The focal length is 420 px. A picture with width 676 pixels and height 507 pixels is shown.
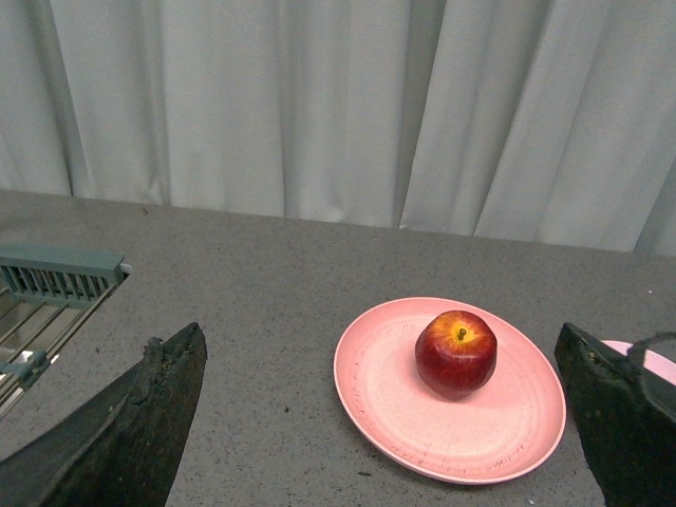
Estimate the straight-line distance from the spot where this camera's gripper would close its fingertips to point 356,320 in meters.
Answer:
0.38

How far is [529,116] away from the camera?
0.59 meters

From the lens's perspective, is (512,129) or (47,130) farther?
(47,130)

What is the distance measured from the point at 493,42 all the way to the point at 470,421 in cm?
48.3

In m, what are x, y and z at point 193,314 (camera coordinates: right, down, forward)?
(-0.179, 0.067, 0.524)

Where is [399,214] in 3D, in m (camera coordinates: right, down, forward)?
(0.107, -0.077, 0.723)

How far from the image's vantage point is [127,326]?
500 millimetres

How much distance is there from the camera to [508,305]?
568mm

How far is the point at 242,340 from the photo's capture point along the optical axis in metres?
0.49

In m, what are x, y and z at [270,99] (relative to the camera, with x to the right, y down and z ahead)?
(-0.100, -0.242, 0.635)

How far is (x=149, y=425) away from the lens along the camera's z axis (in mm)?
74

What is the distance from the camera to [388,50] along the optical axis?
57.5 cm

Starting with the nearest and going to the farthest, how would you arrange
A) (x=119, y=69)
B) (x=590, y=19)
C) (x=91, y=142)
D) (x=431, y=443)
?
(x=431, y=443)
(x=590, y=19)
(x=119, y=69)
(x=91, y=142)

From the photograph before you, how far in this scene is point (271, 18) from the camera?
577mm

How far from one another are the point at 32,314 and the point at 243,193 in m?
0.36

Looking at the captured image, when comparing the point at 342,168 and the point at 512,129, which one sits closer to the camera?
the point at 512,129

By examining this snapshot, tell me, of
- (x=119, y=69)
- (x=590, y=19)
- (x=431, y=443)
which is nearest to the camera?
(x=431, y=443)

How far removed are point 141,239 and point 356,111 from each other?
1.281 ft

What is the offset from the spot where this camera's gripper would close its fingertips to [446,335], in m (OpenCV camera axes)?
(0.093, 0.053, 0.297)

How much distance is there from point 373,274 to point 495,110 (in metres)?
0.30

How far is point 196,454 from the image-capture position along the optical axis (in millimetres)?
369

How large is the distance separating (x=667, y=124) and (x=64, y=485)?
0.77 metres

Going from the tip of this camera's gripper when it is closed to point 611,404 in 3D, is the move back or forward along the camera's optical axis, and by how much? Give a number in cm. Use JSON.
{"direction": "back", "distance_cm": 2.1}

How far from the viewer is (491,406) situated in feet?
1.38

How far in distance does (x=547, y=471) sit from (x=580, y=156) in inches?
18.57

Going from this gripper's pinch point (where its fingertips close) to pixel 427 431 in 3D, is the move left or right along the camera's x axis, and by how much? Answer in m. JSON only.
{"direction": "right", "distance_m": 0.074}

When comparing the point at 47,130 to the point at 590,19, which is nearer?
the point at 590,19
